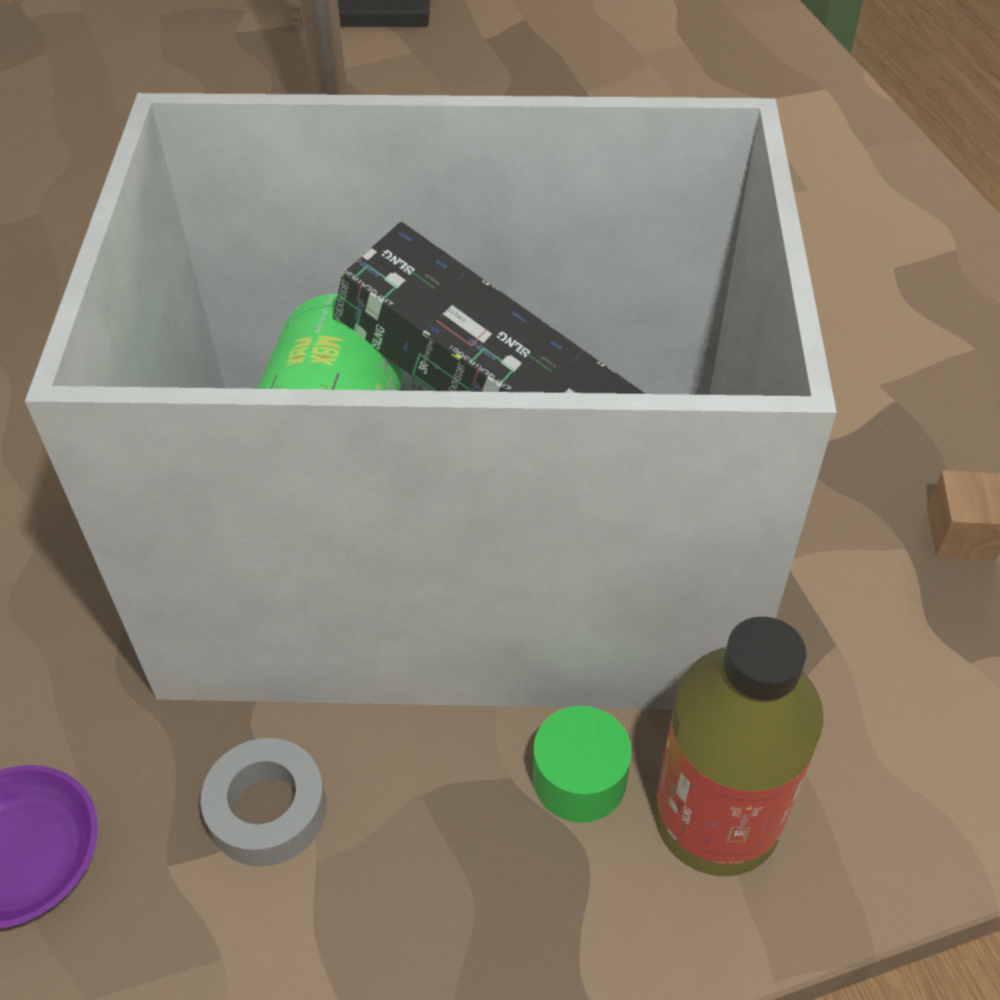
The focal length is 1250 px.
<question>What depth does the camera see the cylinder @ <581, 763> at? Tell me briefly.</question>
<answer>57.6 centimetres.</answer>
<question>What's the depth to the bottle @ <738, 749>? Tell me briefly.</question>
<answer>That's 49.1 centimetres.</answer>
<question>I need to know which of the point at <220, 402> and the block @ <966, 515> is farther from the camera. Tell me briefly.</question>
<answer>I think the block @ <966, 515>.</answer>
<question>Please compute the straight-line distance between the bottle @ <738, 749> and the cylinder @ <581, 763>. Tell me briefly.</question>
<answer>The distance is about 10.5 centimetres.</answer>
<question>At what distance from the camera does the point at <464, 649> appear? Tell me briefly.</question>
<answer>It's 59.0 centimetres away.</answer>
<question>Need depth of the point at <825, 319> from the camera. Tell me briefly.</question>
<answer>Around 80.7 centimetres.</answer>
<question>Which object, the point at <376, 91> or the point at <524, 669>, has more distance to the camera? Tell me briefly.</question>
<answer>That's the point at <376, 91>.</answer>
